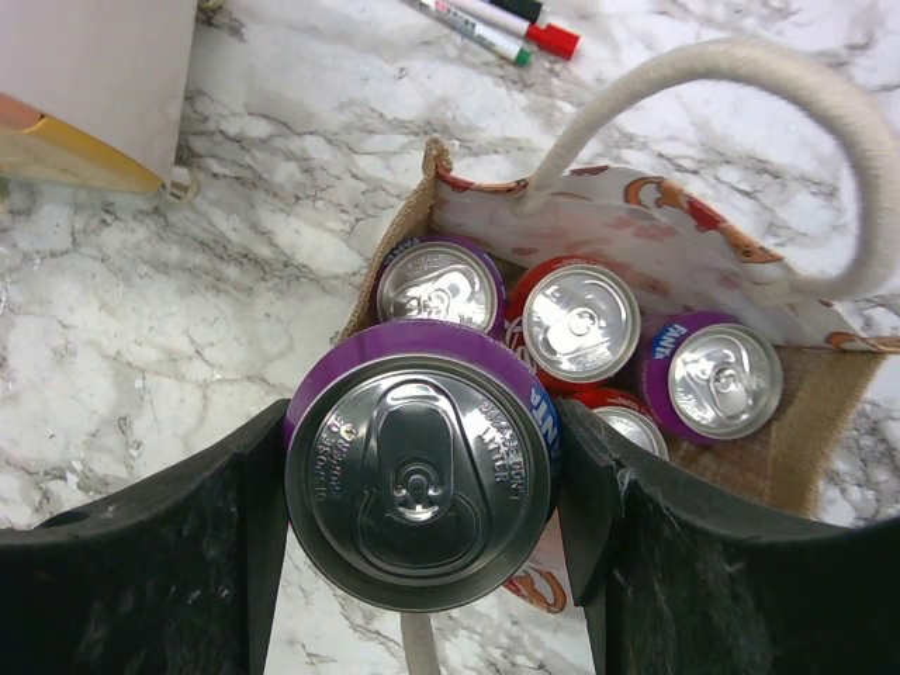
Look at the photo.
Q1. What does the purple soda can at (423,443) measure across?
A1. Somewhere near 5.7 centimetres.

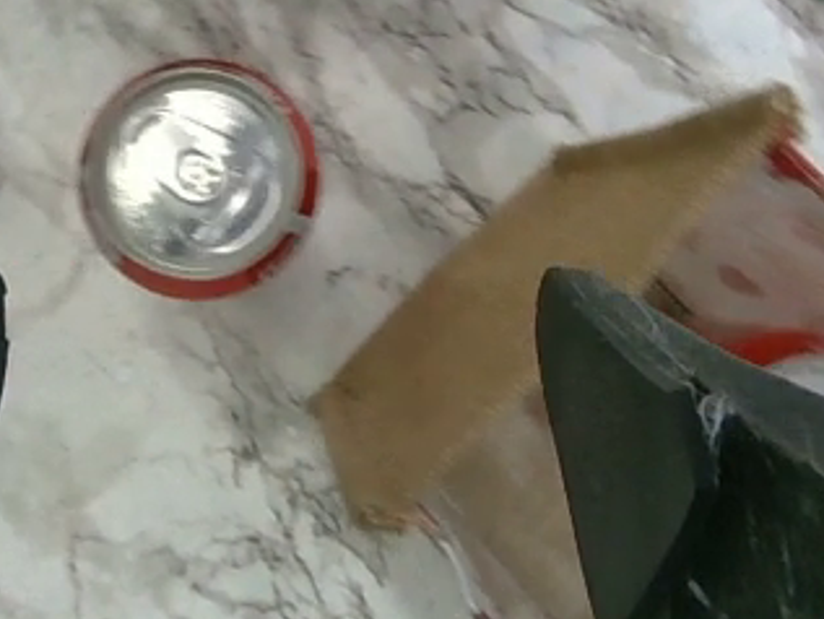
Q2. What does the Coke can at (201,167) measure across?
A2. Somewhere near 6.1 centimetres.

